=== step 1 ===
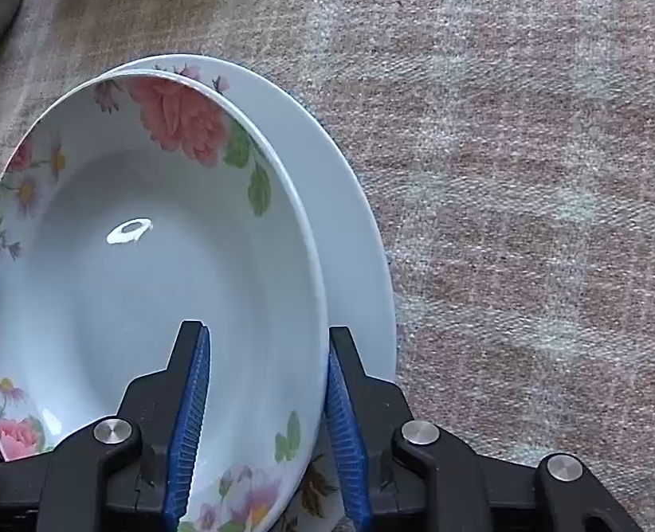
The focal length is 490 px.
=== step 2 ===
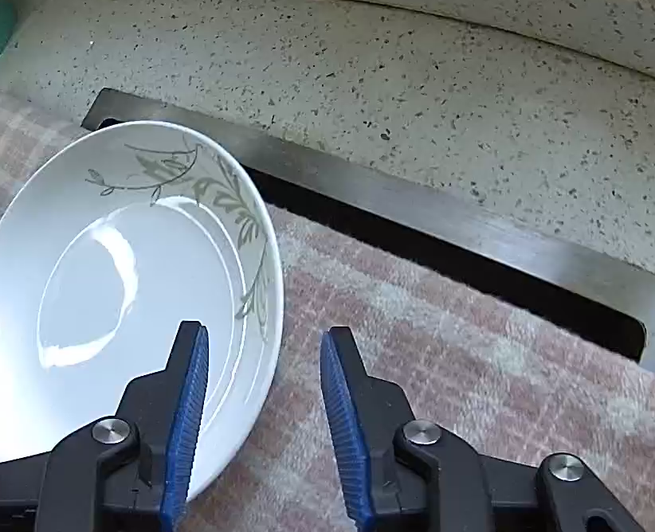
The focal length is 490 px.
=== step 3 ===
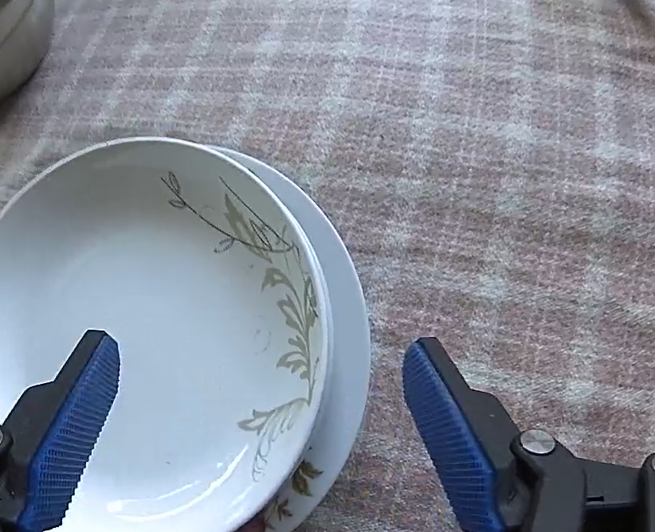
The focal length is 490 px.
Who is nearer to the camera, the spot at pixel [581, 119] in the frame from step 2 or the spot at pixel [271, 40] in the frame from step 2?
Of the spot at pixel [581, 119] in the frame from step 2 and the spot at pixel [271, 40] in the frame from step 2, the shallower in depth is the spot at pixel [581, 119] in the frame from step 2.
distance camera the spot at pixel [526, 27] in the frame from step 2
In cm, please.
The estimated depth of the spot at pixel [526, 27] in the frame from step 2 from the camera is 20.7 centimetres.
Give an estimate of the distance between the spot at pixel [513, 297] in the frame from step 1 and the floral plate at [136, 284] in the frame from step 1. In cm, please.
A straight line from the spot at pixel [513, 297] in the frame from step 1 to the floral plate at [136, 284] in the frame from step 1 would be 13.3 centimetres long.
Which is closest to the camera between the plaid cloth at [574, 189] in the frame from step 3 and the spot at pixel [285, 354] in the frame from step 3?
Comparing the plaid cloth at [574, 189] in the frame from step 3 and the spot at pixel [285, 354] in the frame from step 3, the smaller distance from the camera belongs to the spot at pixel [285, 354] in the frame from step 3.
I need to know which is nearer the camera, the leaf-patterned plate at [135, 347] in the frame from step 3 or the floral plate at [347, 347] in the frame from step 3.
Depth-wise, of the leaf-patterned plate at [135, 347] in the frame from step 3 and the floral plate at [347, 347] in the frame from step 3, the nearer is the floral plate.
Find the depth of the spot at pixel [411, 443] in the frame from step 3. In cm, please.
The depth of the spot at pixel [411, 443] in the frame from step 3 is 19.8 centimetres.
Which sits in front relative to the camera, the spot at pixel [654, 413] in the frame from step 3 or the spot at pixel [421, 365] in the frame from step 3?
Checking the spot at pixel [654, 413] in the frame from step 3 against the spot at pixel [421, 365] in the frame from step 3, the one with less depth is the spot at pixel [421, 365] in the frame from step 3.
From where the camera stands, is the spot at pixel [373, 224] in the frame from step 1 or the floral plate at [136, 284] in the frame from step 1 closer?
When the spot at pixel [373, 224] in the frame from step 1 and the floral plate at [136, 284] in the frame from step 1 are compared by distance to the camera, the closer is the spot at pixel [373, 224] in the frame from step 1.
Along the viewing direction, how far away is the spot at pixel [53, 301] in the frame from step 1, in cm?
Looking through the camera, the spot at pixel [53, 301] in the frame from step 1 is about 19.0 centimetres away.
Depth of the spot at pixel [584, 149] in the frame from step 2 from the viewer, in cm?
The camera is separated from the spot at pixel [584, 149] in the frame from step 2 by 19.7 centimetres.
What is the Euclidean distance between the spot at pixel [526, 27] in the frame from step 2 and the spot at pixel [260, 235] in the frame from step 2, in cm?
The vector from the spot at pixel [526, 27] in the frame from step 2 to the spot at pixel [260, 235] in the frame from step 2 has a length of 16.5 centimetres.
